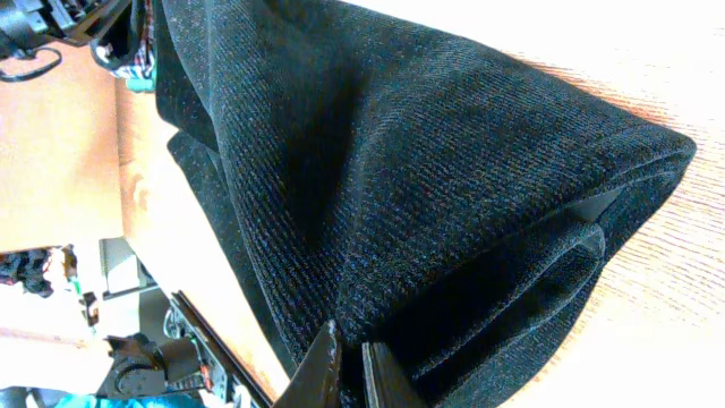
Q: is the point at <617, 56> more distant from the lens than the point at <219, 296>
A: No.
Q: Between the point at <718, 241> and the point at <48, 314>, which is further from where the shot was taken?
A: The point at <48, 314>.
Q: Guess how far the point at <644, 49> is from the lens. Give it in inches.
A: Roughly 7.2 inches.
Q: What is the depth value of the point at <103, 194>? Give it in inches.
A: Roughly 36.4 inches.
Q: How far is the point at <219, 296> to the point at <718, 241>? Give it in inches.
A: Roughly 22.9 inches.
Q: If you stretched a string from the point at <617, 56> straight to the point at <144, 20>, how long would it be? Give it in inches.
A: Roughly 24.2 inches.
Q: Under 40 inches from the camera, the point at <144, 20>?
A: Yes.
